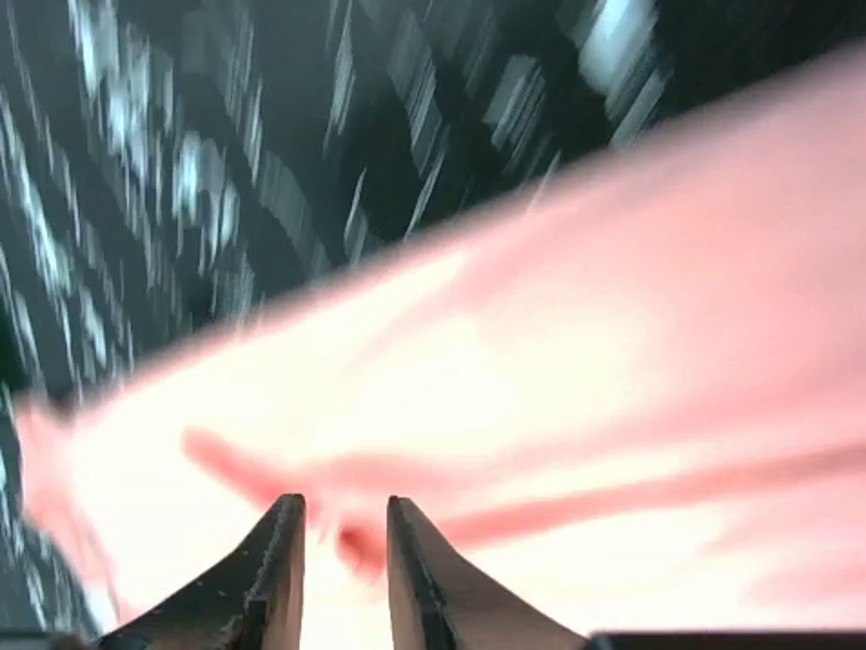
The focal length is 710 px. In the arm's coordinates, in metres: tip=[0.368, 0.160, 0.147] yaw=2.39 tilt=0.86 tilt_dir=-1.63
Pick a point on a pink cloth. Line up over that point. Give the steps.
Pink cloth: pixel (641, 382)
Where the gripper would land: (564, 403)
Offset right in the image ≈ 0.025 m
Offset up in the image ≈ 0.010 m
Image right, in the arm's axes = (cos(yaw), sin(yaw)) = (cos(2.39), sin(2.39)) = (-0.731, 0.683)
Image up, in the arm's axes = (-sin(yaw), cos(yaw)) = (-0.683, -0.731)
Move = offset right · image right + offset up · image up = 0.025 · (-0.731, 0.683) + 0.010 · (-0.683, -0.731) = (-0.025, 0.010) m
New position = tip + move = (0.368, 0.160) + (-0.025, 0.010) = (0.343, 0.170) m
Distance to move = √((-0.025)² + 0.010²) = 0.027 m
Lined up already (within 0.02 m)? 0.027 ≥ 0.02, so no
